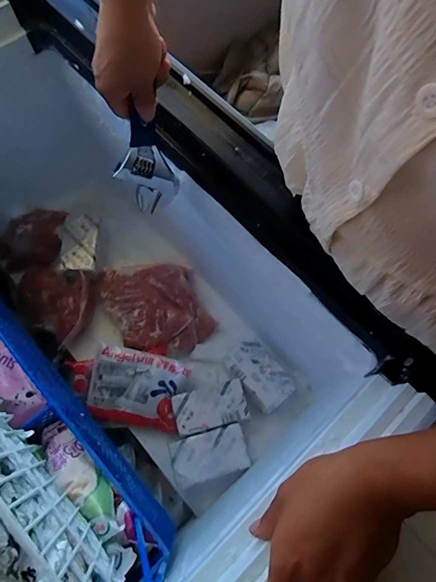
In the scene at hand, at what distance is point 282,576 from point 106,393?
1.550 feet

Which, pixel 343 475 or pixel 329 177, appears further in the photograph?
pixel 343 475

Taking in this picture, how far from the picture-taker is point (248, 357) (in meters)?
0.660

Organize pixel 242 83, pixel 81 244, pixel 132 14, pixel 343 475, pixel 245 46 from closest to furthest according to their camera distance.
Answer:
1. pixel 343 475
2. pixel 132 14
3. pixel 81 244
4. pixel 242 83
5. pixel 245 46

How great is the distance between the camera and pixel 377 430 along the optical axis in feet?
1.124

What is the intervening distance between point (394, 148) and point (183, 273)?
603 millimetres

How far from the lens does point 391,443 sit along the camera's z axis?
0.877 ft

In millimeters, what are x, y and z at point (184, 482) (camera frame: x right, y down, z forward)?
(-50, 286, 582)

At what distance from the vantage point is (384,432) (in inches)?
13.33

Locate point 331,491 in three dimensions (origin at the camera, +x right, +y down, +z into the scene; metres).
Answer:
(0.078, 0.137, 0.267)

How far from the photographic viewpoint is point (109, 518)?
40.4cm

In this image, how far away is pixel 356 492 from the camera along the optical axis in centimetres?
26.1

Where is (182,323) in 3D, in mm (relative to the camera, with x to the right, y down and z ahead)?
(-64, 59, 701)

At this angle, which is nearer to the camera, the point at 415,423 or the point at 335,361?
the point at 415,423

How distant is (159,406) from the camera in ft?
2.137

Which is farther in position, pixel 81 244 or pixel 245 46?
pixel 245 46

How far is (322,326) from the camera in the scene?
483 millimetres

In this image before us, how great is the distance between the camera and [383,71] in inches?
6.16

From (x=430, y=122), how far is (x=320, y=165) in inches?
3.49

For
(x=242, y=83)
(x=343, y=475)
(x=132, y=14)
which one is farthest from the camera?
(x=242, y=83)

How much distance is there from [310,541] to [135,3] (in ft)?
1.408

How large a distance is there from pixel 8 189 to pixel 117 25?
1.513ft

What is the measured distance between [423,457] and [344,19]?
0.814 ft
